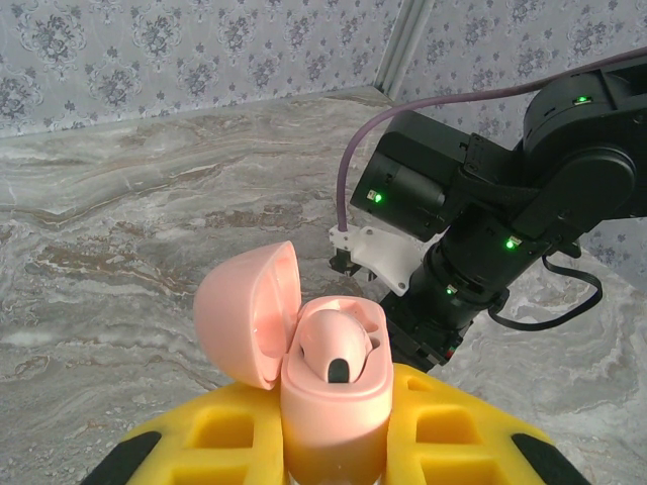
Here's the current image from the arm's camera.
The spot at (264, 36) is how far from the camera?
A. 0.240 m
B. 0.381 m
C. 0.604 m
C. 0.604 m

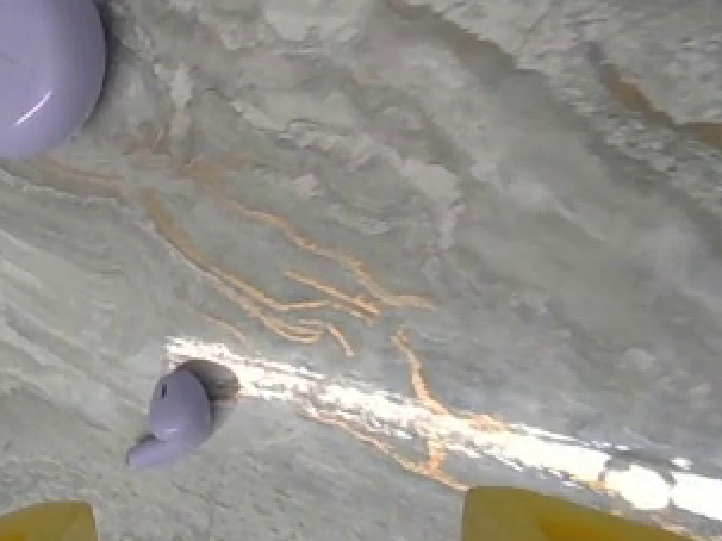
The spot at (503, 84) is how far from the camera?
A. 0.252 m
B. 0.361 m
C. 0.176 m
C. 0.176 m

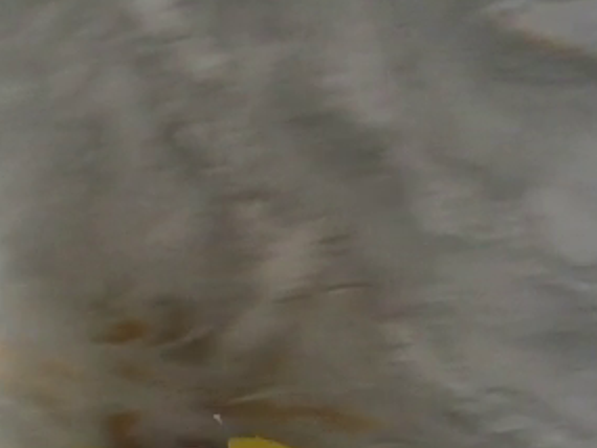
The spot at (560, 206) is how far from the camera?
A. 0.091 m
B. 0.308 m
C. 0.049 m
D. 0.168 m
A. 0.091 m

